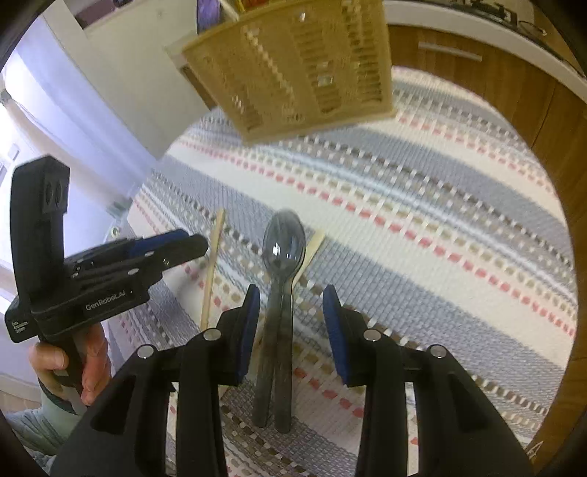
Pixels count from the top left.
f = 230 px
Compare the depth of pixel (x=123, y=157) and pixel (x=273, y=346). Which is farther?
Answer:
pixel (x=123, y=157)
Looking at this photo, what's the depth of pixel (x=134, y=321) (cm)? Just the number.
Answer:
20.5
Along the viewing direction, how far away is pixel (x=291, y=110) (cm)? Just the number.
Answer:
20.3
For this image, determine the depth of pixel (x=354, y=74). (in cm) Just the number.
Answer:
16.2
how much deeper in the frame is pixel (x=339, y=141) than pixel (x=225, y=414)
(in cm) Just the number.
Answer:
7.6
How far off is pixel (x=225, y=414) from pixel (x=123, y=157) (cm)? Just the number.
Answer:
76.1
